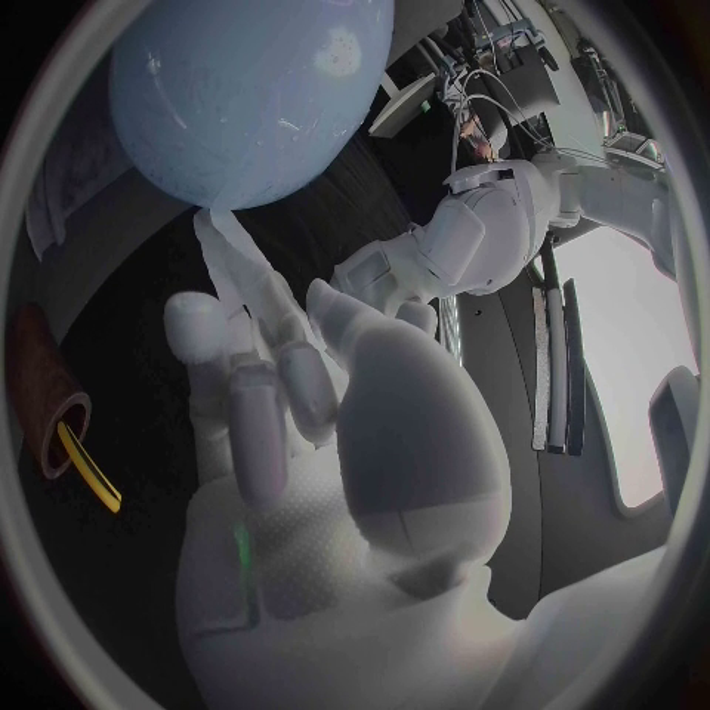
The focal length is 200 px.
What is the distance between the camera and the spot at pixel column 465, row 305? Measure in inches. 81.1
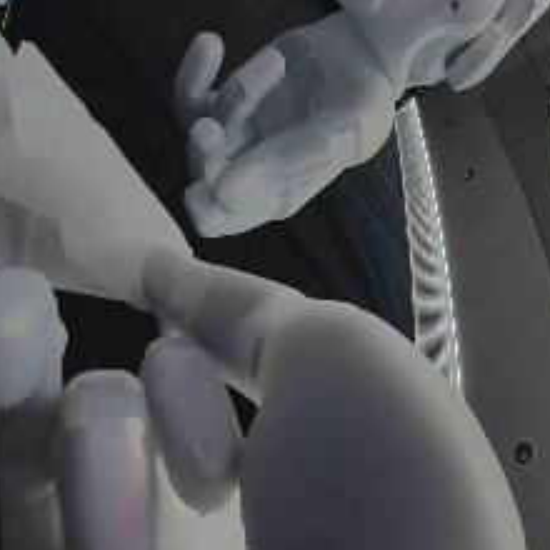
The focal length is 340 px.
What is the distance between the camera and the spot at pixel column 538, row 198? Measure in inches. 59.2
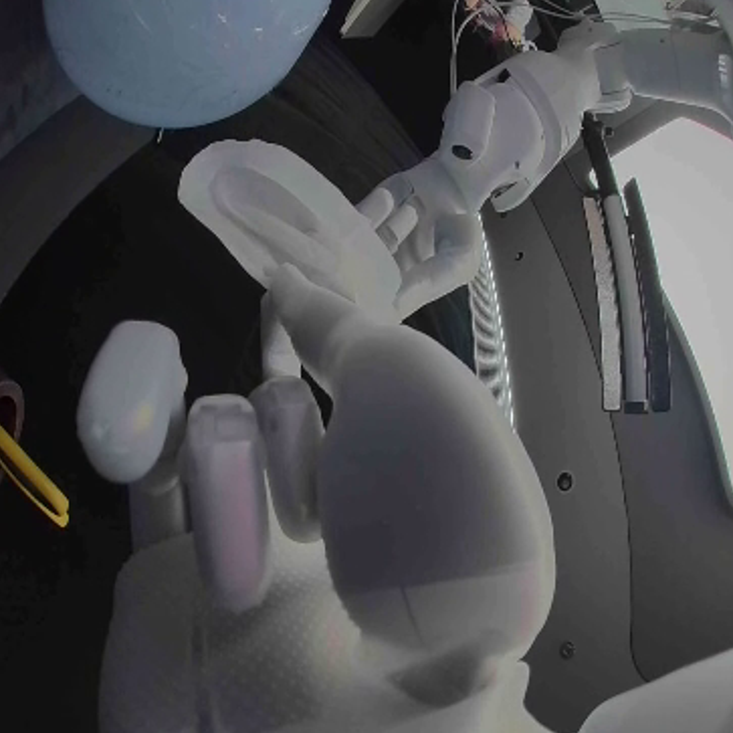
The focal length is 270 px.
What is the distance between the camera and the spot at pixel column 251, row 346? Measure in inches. 25.2
